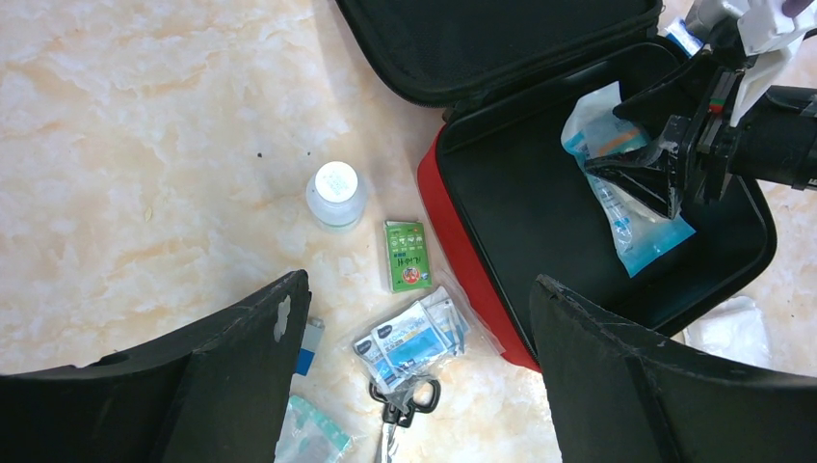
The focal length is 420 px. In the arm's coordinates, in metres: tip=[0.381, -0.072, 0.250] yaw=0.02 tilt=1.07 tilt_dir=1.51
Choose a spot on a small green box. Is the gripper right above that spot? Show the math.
Small green box: pixel (409, 269)
Where the gripper would land: (376, 302)
Offset right in the picture ≈ 0.028 m
Offset up in the picture ≈ 0.028 m
Picture right, in the arm's axes = (cos(yaw), sin(yaw)) = (cos(0.02), sin(0.02)) = (1.000, 0.020)
Picture up, in the arm's axes = (-sin(yaw), cos(yaw)) = (-0.020, 1.000)
Move = offset right · picture right + offset up · picture up = 0.028 · (1.000, 0.020) + 0.028 · (-0.020, 1.000) = (0.027, 0.029) m
Target = tip + move = (0.381, -0.072) + (0.027, 0.029) = (0.408, -0.043) m
Distance to move = √(0.027² + 0.029²) = 0.040 m
Lined up (within 0.02 m)? 0.040 ≥ 0.02, so no
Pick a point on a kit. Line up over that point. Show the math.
Kit: pixel (494, 60)
Where the gripper would land: (376, 302)
Offset right in the picture ≈ 0.082 m
Offset up in the picture ≈ 0.184 m
Picture right, in the arm's axes = (cos(yaw), sin(yaw)) = (cos(0.02), sin(0.02)) = (1.000, 0.020)
Picture up, in the arm's axes = (-sin(yaw), cos(yaw)) = (-0.020, 1.000)
Move = offset right · picture right + offset up · picture up = 0.082 · (1.000, 0.020) + 0.184 · (-0.020, 1.000) = (0.078, 0.186) m
Target = tip + move = (0.381, -0.072) + (0.078, 0.186) = (0.459, 0.114) m
Distance to move = √(0.078² + 0.186²) = 0.202 m
Lined up before moving (within 0.02 m)? 0.202 ≥ 0.02, so no
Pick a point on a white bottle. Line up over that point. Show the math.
White bottle: pixel (335, 188)
Where the gripper would land: (376, 302)
Offset right in the picture ≈ -0.036 m
Offset up in the picture ≈ 0.073 m
Picture right, in the arm's axes = (cos(yaw), sin(yaw)) = (cos(0.02), sin(0.02)) = (1.000, 0.020)
Picture up, in the arm's axes = (-sin(yaw), cos(yaw)) = (-0.020, 1.000)
Move = offset right · picture right + offset up · picture up = -0.036 · (1.000, 0.020) + 0.073 · (-0.020, 1.000) = (-0.037, 0.072) m
Target = tip + move = (0.381, -0.072) + (-0.037, 0.072) = (0.344, 0.000) m
Distance to move = √((-0.037)² + 0.072²) = 0.081 m
Lined up before moving (within 0.02 m)? 0.081 ≥ 0.02, so no
